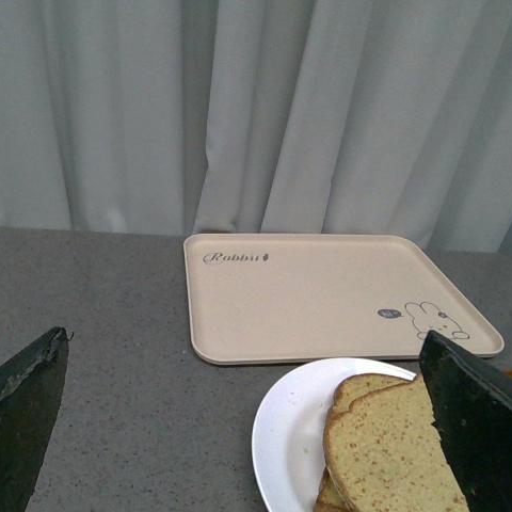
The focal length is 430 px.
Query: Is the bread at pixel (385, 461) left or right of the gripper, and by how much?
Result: Right by 12.9 cm.
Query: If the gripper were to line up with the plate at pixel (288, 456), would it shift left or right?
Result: Right.
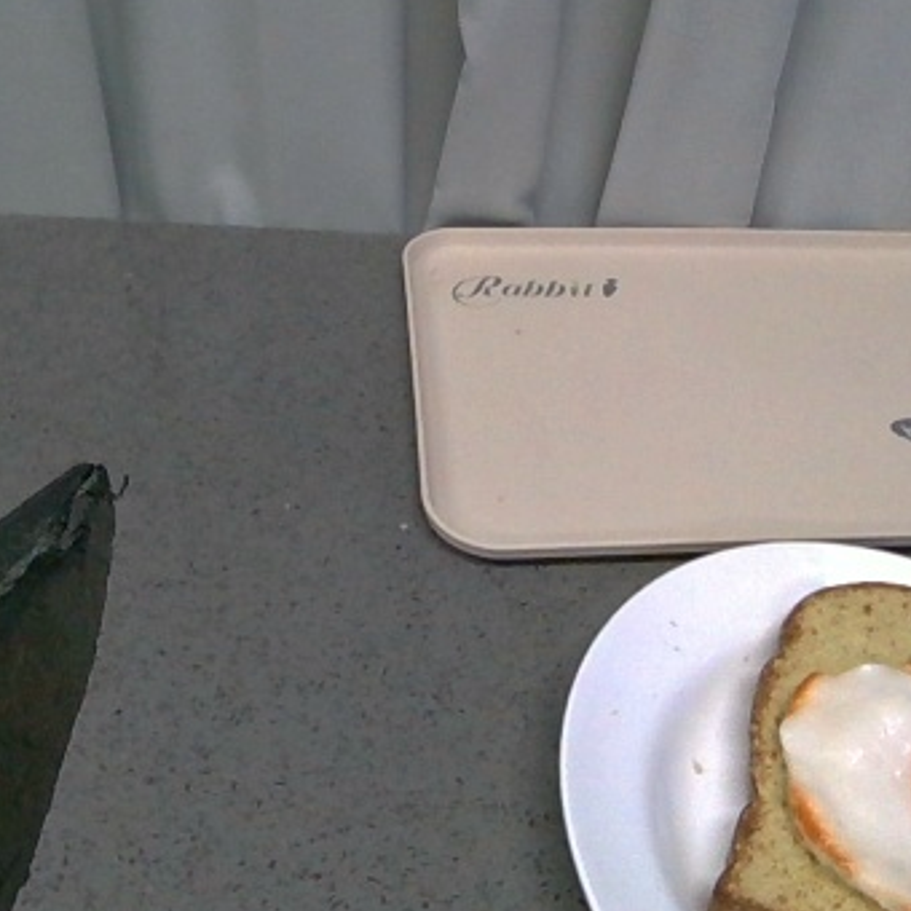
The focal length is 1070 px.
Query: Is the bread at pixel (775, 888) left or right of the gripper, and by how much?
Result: Right by 8.6 cm.
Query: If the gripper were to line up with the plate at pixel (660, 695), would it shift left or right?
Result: Right.
